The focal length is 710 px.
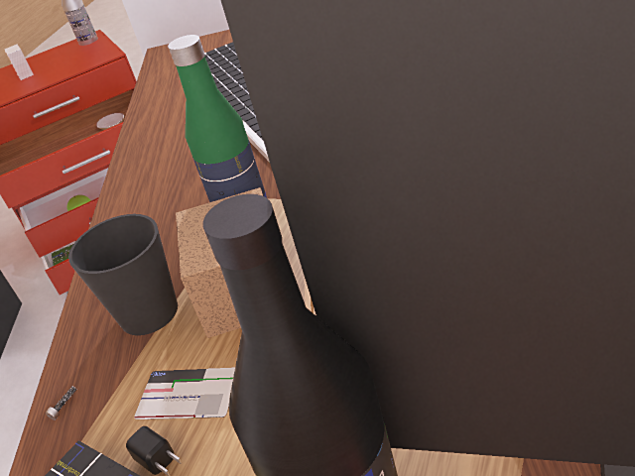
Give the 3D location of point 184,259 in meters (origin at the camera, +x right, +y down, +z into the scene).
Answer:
(-0.123, 0.020, 0.654)

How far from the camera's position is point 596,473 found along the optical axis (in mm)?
495

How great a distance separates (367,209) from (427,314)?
0.236 feet

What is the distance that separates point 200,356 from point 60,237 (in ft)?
5.63

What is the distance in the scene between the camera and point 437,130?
29.5 cm

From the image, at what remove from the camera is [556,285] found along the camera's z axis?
1.097 feet

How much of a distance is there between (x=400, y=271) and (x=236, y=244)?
100mm

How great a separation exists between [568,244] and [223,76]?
2.856 feet

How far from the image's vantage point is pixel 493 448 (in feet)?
1.40

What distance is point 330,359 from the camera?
1.100ft

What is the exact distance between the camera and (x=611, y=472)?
18.98 inches

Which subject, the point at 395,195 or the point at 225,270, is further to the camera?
the point at 395,195

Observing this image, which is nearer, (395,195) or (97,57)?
(395,195)

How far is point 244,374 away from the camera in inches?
13.22

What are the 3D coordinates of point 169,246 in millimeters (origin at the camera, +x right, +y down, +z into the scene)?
(-170, 10, 816)

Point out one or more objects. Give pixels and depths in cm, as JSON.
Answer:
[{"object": "bottle", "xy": [213, 127], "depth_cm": 68.9}, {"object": "cup", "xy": [131, 283], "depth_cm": 65.5}, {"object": "bolt", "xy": [60, 405], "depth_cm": 64.7}]

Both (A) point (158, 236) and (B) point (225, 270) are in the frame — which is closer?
(B) point (225, 270)

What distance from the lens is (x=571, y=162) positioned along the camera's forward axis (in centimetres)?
29.0
